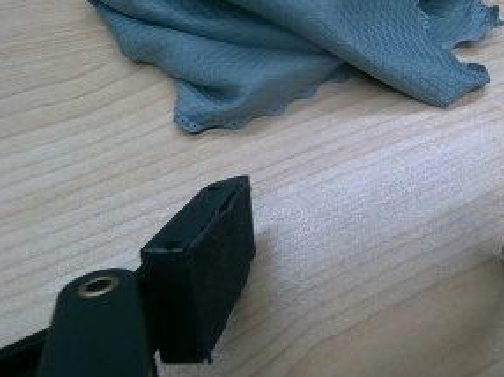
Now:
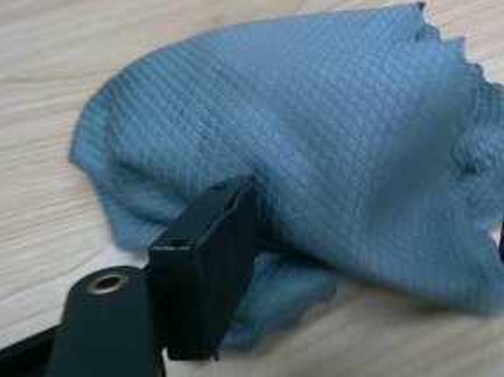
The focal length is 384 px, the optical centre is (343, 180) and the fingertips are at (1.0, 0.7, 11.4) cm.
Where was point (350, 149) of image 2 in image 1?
out of view
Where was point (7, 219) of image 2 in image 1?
[19, 40]
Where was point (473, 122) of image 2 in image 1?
out of view
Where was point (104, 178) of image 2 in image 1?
out of view
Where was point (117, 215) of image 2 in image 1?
[122, 29]
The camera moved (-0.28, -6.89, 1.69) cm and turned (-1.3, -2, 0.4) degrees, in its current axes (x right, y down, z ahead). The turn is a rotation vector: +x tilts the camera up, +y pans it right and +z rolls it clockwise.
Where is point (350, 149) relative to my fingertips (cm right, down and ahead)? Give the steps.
In image 1: out of view, so can't triangulate
Depth by eye: about 9.7 cm
Right of the camera = (x - centre x) * depth / focal length = (350 - 343) * 9.7 / 384 = 0.2 cm
Down from the camera = (y - centre y) * depth / focal length = (149 - 180) * 9.7 / 384 = -0.8 cm
Offset = (right, down, depth) - fingertips = (0.2, -0.8, 9.7) - (1.0, 0.7, 11.4) = (-0.8, -1.5, -1.7) cm
Between the fingers? no
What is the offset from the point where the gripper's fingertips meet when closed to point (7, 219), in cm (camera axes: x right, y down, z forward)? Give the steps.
In image 1: (19, 40)
Lens distortion: small
Without the rotation = (19, 40) rotated by (1.3, 2, -0.4) degrees = (38, 36)
Shift in y = 36 - 219 = -183 px
Pixels from centre = 36 - 180 = -144 px
Depth = (focal length * move down - pixels from centre * move ahead) / shift = (384 * (-6.89) - (-144) * 1.69) / (-183) = (-2645.76 - (-243.36)) / (-183) = -2402.4 / (-183) = 13.1 cm
Right of the camera: about -11.6 cm
Down from the camera: about 1.4 cm
Offset = (right, down, depth) - fingertips = (-11.6, 1.4, 13.1) - (1.0, 0.7, 11.4) = (-12.6, 0.7, 1.7) cm
Between the fingers? no
